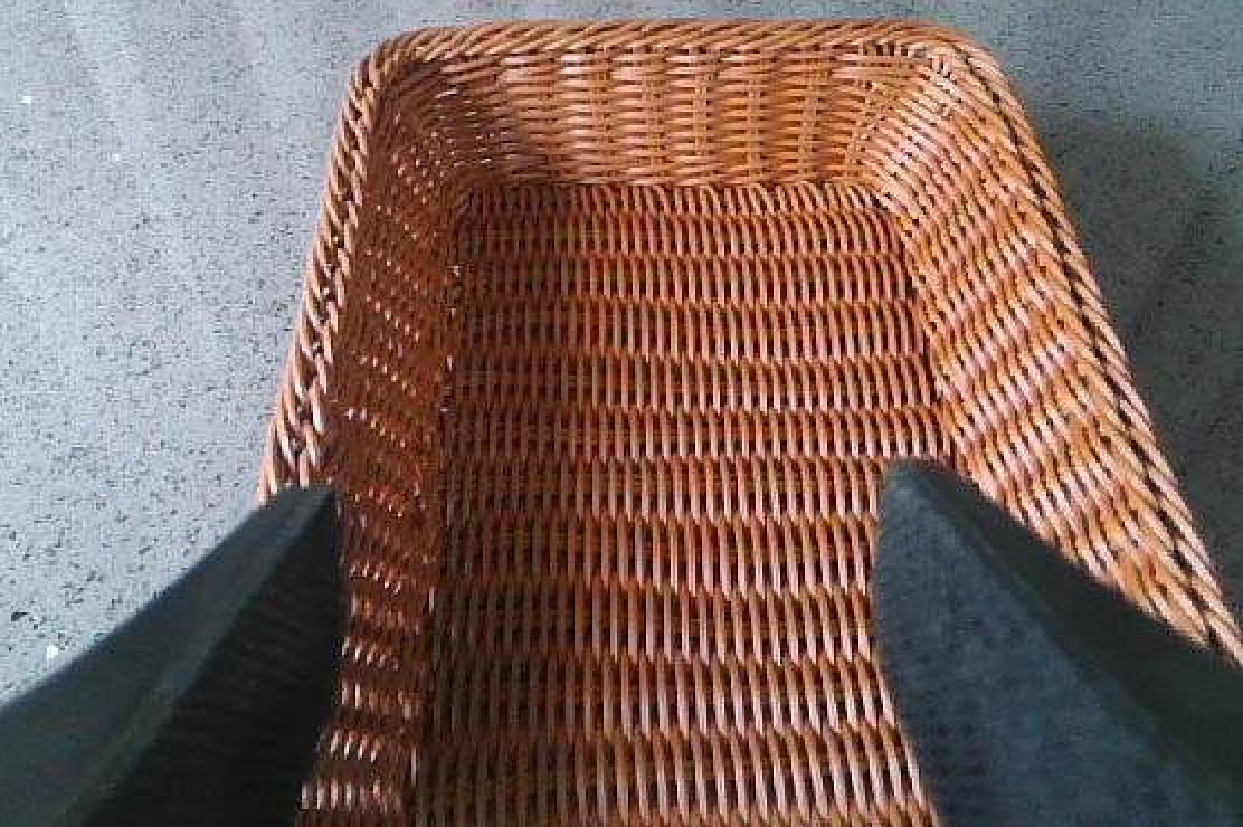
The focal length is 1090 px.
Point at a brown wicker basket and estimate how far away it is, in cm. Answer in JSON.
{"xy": [651, 278], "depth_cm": 41.2}
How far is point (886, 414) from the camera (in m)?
0.374
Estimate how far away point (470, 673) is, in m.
0.314
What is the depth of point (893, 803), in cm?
29.4
